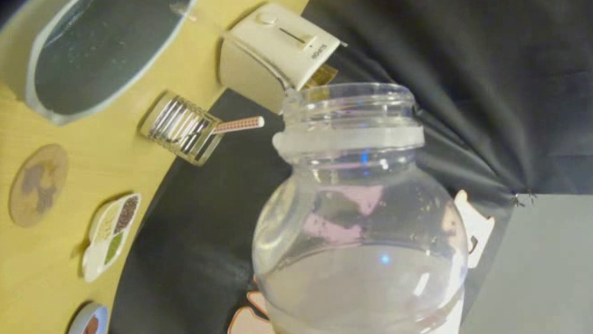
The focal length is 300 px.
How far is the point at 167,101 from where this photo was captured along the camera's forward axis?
360mm

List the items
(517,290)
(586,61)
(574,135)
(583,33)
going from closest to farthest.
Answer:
(583,33) → (586,61) → (574,135) → (517,290)

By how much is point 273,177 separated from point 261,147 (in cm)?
11.2

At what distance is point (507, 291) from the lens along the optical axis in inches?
43.58

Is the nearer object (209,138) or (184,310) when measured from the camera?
(209,138)

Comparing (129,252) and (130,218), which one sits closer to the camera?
(130,218)

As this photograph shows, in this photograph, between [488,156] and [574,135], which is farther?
[488,156]

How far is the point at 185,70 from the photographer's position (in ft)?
1.25

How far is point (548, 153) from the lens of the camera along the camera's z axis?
0.91m

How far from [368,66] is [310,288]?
1.11 meters

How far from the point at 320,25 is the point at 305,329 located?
1.08 metres

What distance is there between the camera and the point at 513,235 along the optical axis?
4.120 ft

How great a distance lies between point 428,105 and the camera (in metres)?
1.07

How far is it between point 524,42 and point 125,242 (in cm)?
110.7

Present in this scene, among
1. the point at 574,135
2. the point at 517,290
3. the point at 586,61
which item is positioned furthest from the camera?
the point at 517,290

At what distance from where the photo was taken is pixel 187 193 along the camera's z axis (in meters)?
0.79

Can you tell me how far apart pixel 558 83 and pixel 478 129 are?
45.0 centimetres

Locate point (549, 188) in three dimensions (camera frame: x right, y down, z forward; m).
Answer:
(1.255, 0.067, 1.097)

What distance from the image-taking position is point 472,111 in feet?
3.20

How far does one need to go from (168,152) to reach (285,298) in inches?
21.19

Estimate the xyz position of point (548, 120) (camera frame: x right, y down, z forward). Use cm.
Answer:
(86.2, -24.5, 77.5)

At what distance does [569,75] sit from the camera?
1.862 ft

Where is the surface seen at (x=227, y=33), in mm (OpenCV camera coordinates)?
(-118, -234, 402)
